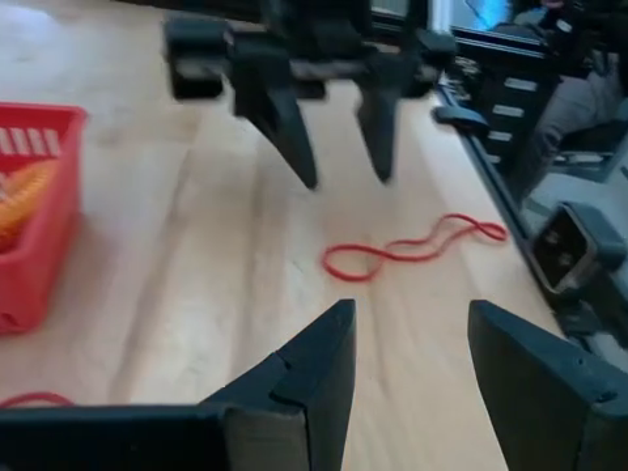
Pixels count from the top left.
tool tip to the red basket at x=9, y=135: 0.234 meters
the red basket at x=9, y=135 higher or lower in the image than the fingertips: higher
